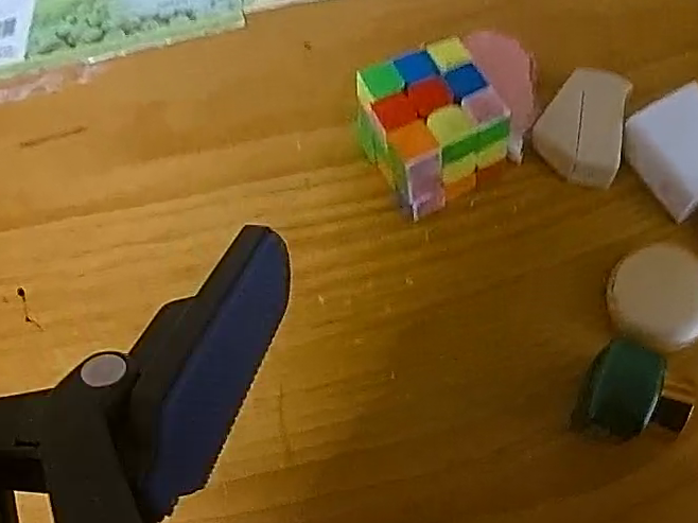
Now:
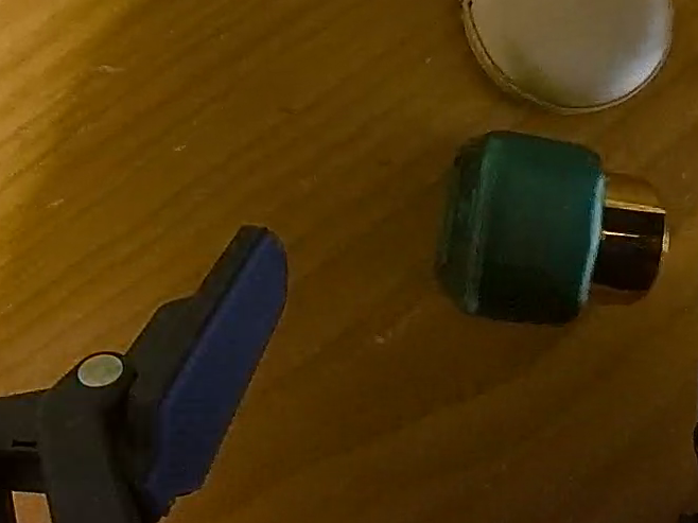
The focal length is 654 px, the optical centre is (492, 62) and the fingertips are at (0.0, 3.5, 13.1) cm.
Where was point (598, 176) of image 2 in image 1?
[661, 367]
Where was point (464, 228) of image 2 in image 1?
[590, 389]
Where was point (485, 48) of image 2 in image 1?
[614, 309]
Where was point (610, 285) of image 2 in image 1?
[660, 425]
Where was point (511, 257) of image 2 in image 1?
[611, 398]
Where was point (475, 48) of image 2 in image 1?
[610, 310]
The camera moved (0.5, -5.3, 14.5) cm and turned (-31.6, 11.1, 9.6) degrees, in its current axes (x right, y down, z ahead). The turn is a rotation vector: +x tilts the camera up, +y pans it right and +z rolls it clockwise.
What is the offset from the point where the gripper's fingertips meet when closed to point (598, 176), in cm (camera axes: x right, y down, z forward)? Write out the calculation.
Match in image 1: (661, 367)
Lens distortion: too large to triangulate
Estimated depth ≈ 12.7 cm
Right of the camera = (x - centre x) × depth / focal length = (598 - 492) × 12.7 / 654 = 2.1 cm
Down from the camera = (y - centre y) × depth / focal length = (176 - 62) × 12.7 / 654 = 2.2 cm
From the fingertips = (right, down, depth) - fingertips = (2.1, 2.2, 12.7) - (0.0, 3.5, 13.1) = (2.1, -1.3, -0.4) cm
Between the fingers? maybe
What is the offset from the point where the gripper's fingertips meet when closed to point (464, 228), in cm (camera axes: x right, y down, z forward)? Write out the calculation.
Match in image 1: (590, 389)
Lens distortion: too large to triangulate
Estimated depth ≈ 12.2 cm
Right of the camera = (x - centre x) × depth / focal length = (464 - 492) × 12.2 / 654 = -0.5 cm
Down from the camera = (y - centre y) × depth / focal length = (228 - 62) × 12.2 / 654 = 3.1 cm
From the fingertips = (right, down, depth) - fingertips = (-0.5, 3.1, 12.2) - (0.0, 3.5, 13.1) = (-0.5, -0.4, -0.9) cm
Between the fingers? yes
